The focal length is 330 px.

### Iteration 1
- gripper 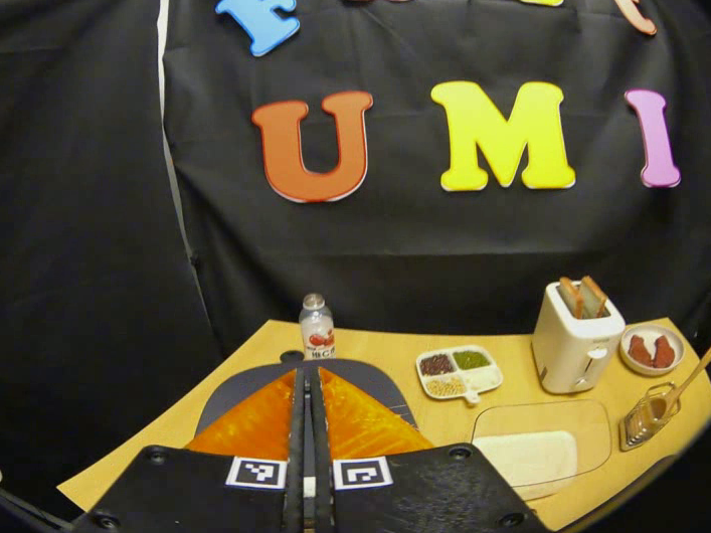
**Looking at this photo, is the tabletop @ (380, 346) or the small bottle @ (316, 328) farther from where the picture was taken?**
tabletop

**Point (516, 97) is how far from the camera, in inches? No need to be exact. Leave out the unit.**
22

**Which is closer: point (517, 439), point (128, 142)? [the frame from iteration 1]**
point (517, 439)

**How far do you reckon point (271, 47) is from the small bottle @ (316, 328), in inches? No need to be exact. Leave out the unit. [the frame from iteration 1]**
30


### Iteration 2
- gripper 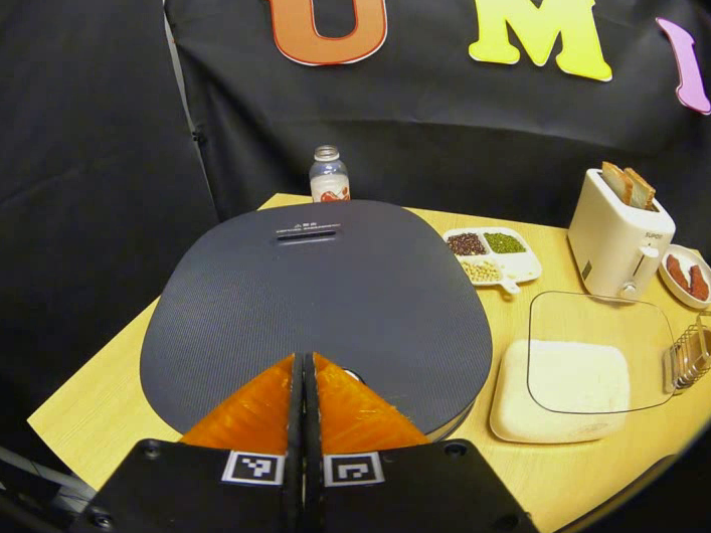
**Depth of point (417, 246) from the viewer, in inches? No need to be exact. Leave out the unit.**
9

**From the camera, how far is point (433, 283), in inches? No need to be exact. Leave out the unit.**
8

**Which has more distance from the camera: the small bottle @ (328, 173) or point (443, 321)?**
small bottle @ (328, 173)


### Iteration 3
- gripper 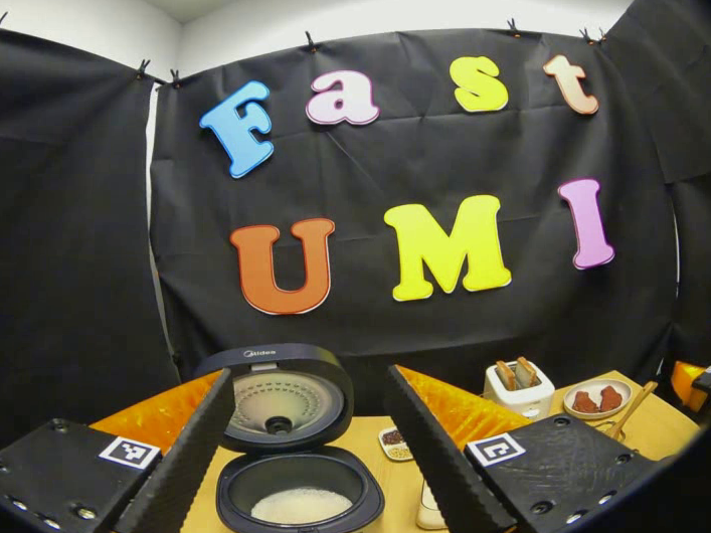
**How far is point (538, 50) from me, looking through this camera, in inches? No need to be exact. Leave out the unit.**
29

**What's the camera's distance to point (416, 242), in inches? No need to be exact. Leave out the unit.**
33

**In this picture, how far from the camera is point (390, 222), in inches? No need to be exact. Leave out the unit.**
33


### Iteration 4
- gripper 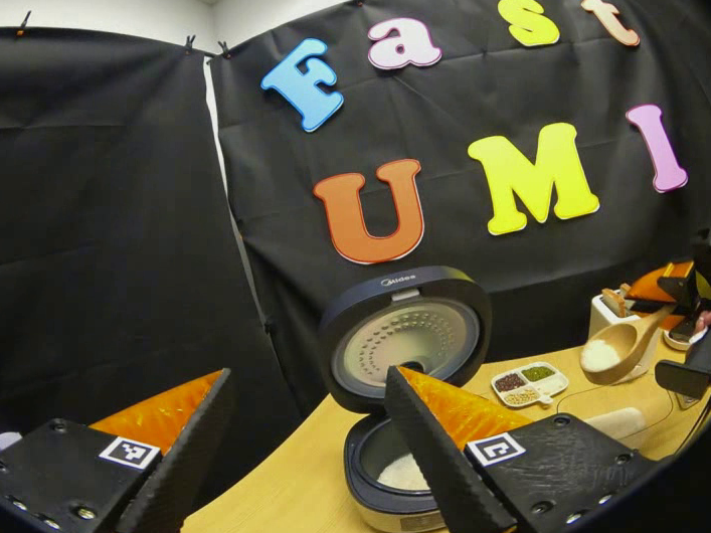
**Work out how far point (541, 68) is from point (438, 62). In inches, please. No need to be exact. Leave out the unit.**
12

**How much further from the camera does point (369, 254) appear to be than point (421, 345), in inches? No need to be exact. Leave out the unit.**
19

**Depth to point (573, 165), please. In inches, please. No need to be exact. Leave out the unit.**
25

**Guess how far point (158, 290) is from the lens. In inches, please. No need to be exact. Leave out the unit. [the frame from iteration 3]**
35


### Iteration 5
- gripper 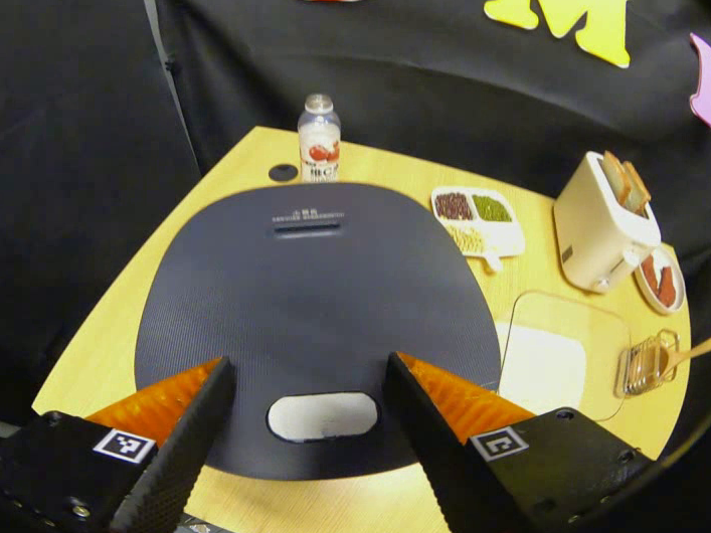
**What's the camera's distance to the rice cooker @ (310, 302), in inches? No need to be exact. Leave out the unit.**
7


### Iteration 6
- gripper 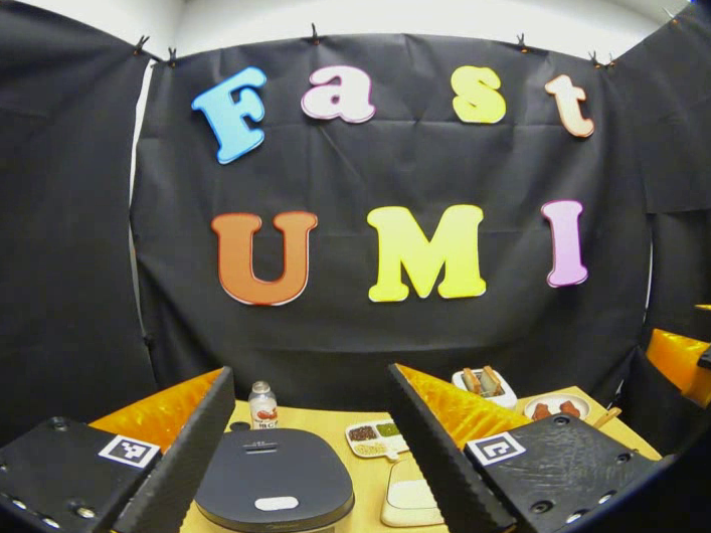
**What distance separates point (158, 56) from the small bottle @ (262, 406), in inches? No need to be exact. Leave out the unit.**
51

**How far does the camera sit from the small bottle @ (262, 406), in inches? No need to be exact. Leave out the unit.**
23

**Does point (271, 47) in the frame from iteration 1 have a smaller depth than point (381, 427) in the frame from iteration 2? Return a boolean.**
false

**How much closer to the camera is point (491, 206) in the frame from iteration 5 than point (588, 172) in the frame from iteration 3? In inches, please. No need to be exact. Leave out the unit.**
10

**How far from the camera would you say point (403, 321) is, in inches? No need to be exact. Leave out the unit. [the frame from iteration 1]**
30

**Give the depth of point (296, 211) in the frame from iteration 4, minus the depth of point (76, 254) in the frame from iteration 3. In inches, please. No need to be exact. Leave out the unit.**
12

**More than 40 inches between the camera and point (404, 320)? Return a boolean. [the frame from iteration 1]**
false

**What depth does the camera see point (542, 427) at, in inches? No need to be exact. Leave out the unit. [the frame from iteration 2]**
9

